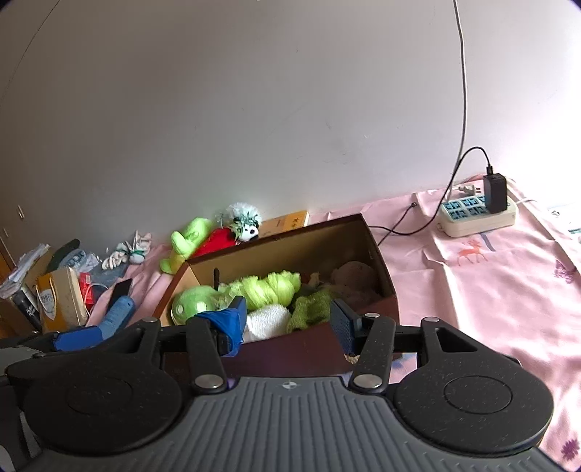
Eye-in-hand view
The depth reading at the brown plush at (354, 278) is 38 centimetres.
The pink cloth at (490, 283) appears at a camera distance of 33 centimetres.
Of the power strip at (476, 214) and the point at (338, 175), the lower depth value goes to the power strip at (476, 214).
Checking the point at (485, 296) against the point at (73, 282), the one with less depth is the point at (485, 296).
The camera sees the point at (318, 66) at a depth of 54 centimetres.
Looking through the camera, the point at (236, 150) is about 68 centimetres away.
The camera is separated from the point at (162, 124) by 67 centimetres.
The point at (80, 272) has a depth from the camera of 73 centimetres.
